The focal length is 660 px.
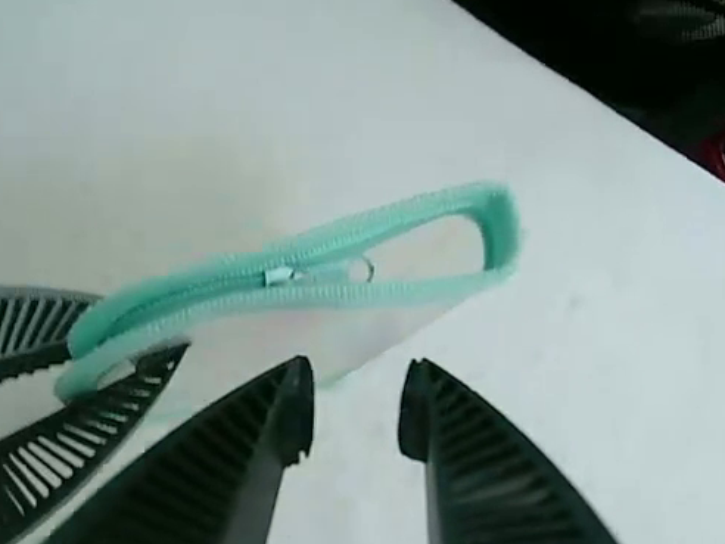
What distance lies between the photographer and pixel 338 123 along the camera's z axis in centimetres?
42.5

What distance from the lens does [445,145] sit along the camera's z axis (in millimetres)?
437

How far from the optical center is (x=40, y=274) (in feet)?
1.15

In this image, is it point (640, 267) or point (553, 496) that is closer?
point (553, 496)

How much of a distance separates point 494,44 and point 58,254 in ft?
1.05

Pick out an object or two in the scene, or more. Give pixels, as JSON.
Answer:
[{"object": "pouch", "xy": [305, 270]}]

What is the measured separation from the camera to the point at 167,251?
1.215 feet

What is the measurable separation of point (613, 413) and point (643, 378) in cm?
3.2

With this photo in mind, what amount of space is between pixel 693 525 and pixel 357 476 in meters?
0.20

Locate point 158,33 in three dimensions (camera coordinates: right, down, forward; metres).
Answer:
(-0.129, -0.151, 0.419)

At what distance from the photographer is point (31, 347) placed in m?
0.17

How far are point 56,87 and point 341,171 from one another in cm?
17.5

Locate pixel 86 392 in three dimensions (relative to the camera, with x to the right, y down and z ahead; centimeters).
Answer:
(-7.6, 3.3, 18.2)

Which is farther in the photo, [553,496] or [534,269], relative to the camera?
[534,269]

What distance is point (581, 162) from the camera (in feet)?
1.50

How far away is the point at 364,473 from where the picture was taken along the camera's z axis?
0.35 m

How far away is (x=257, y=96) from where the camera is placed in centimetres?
41.9
